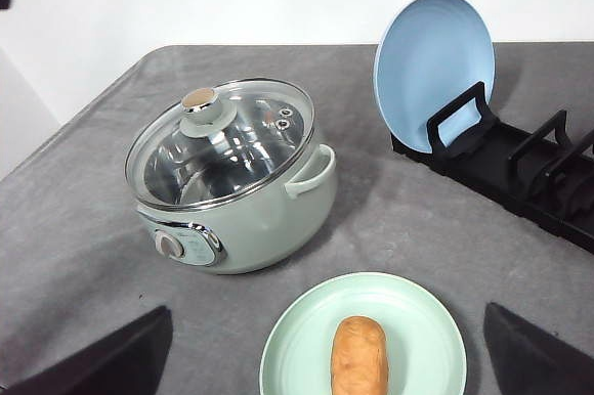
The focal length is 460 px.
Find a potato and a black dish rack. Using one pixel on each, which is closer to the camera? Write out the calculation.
Potato: at (358, 360), depth: about 41.6 cm
Black dish rack: at (543, 179), depth: about 54.7 cm
Compare the depths: 41.6 < 54.7
Answer: potato
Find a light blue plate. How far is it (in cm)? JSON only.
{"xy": [434, 51], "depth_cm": 62.4}
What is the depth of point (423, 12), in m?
0.590
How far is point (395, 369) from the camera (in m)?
0.452
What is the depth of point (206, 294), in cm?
57.9
